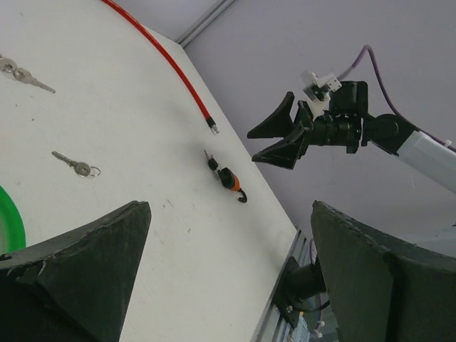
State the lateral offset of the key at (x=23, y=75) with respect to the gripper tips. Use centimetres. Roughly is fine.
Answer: Left by 24 cm.
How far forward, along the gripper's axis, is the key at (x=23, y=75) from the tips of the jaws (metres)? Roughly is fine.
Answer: 0.21 m.
